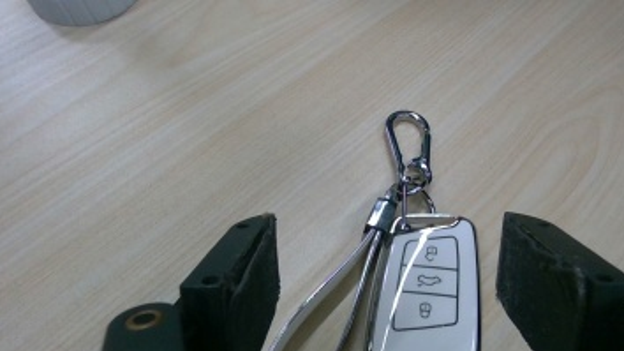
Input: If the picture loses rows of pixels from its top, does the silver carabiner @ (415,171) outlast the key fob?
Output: no
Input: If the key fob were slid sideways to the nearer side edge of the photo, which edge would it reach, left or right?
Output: right
